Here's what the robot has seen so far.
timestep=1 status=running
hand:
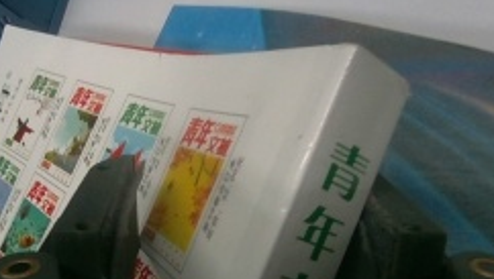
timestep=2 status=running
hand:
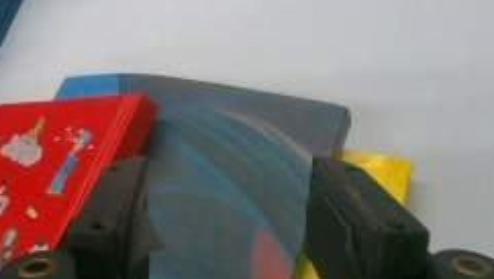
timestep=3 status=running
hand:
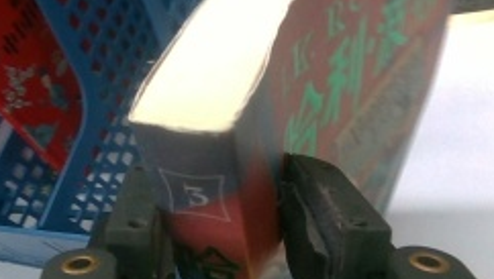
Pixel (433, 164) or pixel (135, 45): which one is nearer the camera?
Pixel (433, 164) is closest.
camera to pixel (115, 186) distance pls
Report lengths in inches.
I'd estimate 14.2 inches.
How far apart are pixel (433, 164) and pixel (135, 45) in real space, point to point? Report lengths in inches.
About 10.1 inches, straight-line.
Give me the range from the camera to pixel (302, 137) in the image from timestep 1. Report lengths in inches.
The camera is 2.9 inches from pixel (302, 137) in the image from timestep 1.
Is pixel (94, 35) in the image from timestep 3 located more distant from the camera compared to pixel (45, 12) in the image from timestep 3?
yes
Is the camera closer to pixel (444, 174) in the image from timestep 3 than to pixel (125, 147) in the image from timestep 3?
yes
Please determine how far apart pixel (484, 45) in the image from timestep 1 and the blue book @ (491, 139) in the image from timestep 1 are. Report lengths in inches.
Estimated: 2.2 inches.
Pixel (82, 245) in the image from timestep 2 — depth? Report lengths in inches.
The depth is 2.6 inches.
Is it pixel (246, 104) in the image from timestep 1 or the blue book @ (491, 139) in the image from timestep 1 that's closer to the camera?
It's pixel (246, 104) in the image from timestep 1.
